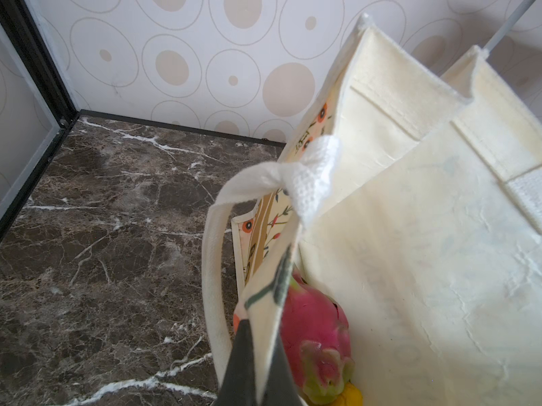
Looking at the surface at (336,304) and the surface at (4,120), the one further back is the surface at (4,120).
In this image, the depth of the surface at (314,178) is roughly 0.076 m.
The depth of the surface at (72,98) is 0.427 m.
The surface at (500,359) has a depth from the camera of 0.190 m.
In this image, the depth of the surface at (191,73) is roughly 0.414 m.
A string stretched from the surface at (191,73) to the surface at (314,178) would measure 0.434 m.
